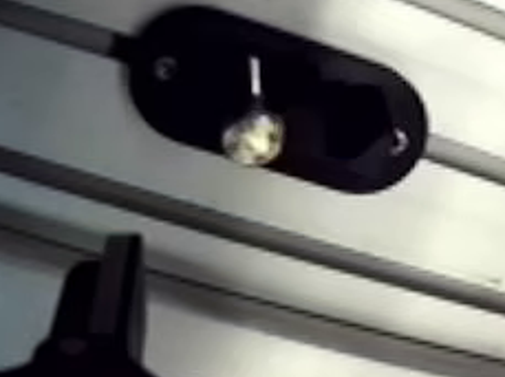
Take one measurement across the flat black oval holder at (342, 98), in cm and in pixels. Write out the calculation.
Physical span ≈ 11.2 cm
Opposite edges: (114, 47), (423, 150)
Apparent span = sqrt((423 - 114)^2 + (150 - 47)^2) = 326 px
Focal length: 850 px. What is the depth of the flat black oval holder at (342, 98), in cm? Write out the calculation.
Distance from the camera = focal length * physical span / apparent span = 850 * 11.2 / 326 = 29.2 cm
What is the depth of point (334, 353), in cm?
31.0
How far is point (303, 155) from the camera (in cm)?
27.8
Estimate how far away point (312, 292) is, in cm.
31.2
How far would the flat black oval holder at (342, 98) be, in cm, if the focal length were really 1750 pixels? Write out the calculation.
Distance from the camera = focal length * physical span / apparent span = 1750 * 11.2 / 326 = 60.1 cm
